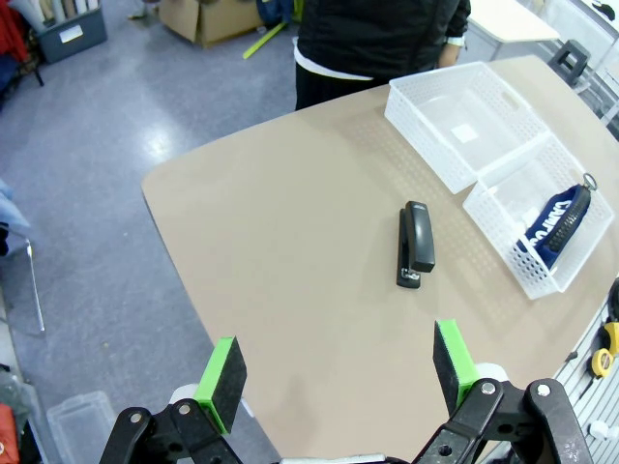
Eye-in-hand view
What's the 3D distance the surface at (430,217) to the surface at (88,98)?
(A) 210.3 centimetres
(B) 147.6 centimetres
(A)
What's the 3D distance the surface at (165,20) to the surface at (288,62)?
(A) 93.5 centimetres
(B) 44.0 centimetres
(A)
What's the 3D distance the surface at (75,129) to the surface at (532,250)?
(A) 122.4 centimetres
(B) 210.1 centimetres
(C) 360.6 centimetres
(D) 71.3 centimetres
(B)
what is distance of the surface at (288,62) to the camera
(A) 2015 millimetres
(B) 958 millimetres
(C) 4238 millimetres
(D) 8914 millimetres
(A)
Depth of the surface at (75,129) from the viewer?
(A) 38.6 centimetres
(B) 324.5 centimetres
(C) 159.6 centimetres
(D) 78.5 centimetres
(C)
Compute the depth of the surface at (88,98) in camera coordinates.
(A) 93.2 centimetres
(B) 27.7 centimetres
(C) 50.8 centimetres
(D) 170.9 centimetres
(D)
